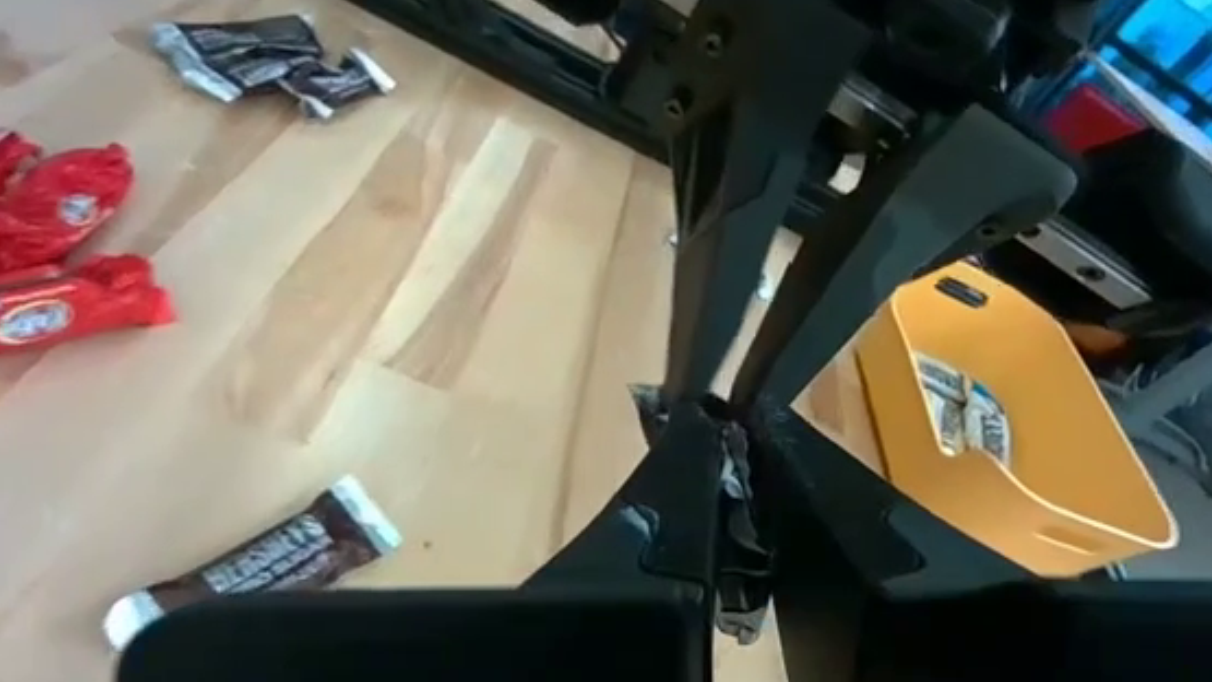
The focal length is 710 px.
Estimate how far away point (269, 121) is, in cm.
36.4
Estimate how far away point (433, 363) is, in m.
0.315
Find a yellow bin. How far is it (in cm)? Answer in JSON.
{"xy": [1066, 527], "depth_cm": 35.4}
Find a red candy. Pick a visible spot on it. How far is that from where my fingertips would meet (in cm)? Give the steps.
Where the fingertips would meet: pixel (754, 446), depth ≈ 10.9 cm
Red candy: pixel (53, 307), depth ≈ 23.1 cm
Forward = object depth - fingertip depth = 23.1 - 10.9 = 12.2 cm
Right of the fingertips ≈ -21.8 cm
Down from the fingertips ≈ -2.4 cm
Distance = sqrt(forward^2 + right^2 + down^2) = sqrt(12.2^2 + (-21.8)^2 + (-2.4)^2) = 25.1 cm
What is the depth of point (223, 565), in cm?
21.6
